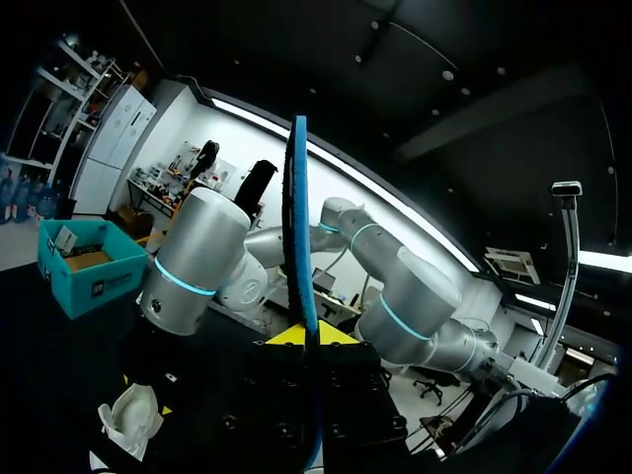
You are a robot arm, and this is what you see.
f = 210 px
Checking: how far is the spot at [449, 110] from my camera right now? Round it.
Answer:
5 feet.
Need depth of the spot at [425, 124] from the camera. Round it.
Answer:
6 feet.
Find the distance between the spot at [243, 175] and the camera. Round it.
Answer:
10 feet.
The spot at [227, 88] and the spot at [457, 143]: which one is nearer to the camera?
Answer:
The spot at [457, 143].
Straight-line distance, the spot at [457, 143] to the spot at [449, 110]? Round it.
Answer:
3 feet.
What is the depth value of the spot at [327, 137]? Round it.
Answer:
9 feet.
